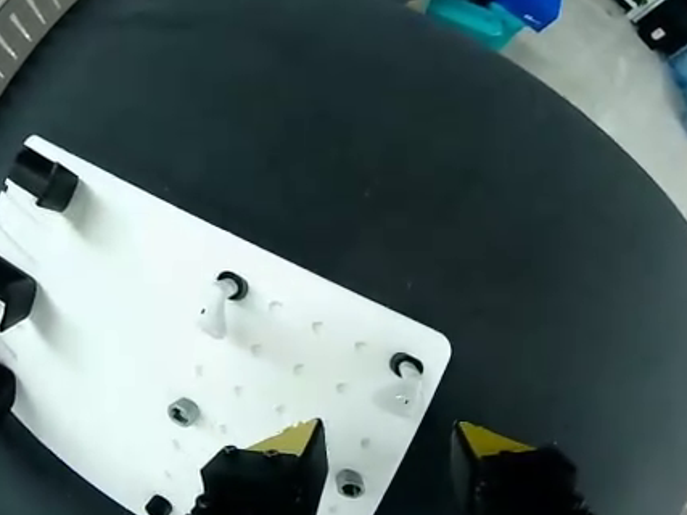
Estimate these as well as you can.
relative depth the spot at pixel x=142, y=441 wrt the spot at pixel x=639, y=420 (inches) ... -1
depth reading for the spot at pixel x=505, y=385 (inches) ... 6
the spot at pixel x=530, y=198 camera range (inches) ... 7
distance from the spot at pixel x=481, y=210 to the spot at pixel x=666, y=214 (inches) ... 8
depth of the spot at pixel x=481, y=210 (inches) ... 6
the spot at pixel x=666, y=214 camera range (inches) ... 7
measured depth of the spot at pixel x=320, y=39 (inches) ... 7
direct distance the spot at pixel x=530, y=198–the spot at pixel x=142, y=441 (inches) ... 9
